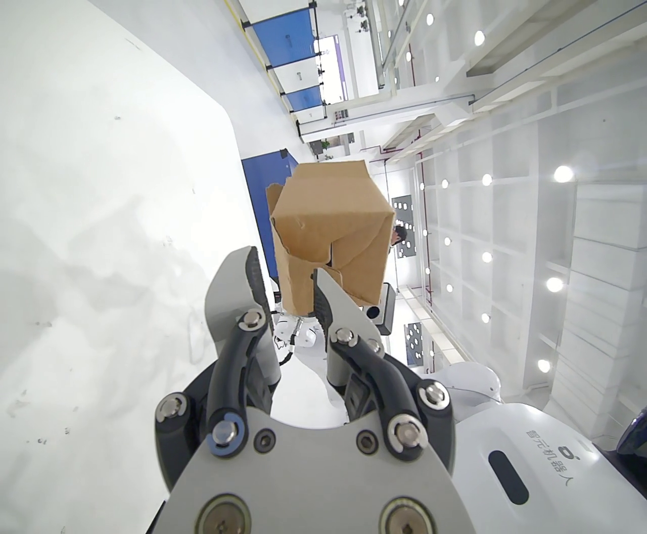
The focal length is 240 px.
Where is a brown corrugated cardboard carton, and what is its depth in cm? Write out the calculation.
Location: (331, 217)
Edges: (274, 243), (391, 227)
Size in pixels = sqrt((391 - 274)^2 + (243 - 227)^2) = 118 px
True size: about 8.0 cm
Distance = focal length * true size / size in pixels = 240 * 8.0 / 118 = 16.3 cm
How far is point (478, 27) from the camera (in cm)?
358.8
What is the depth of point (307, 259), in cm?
16.9
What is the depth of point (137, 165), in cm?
31.1
